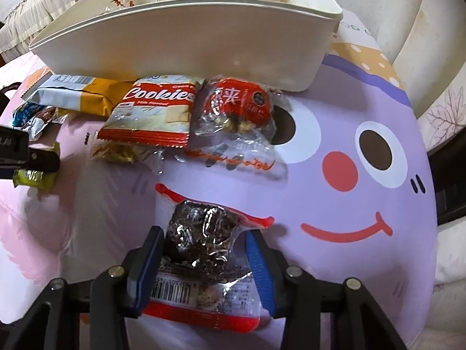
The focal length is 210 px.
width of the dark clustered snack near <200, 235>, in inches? Close to 1.5 in.
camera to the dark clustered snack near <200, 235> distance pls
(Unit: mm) It's roughly 110 mm from the lens.
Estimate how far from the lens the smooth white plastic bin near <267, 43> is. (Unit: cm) Approximately 12.2 cm.
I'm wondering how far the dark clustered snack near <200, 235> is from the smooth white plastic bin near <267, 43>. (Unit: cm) I get 13.4 cm.
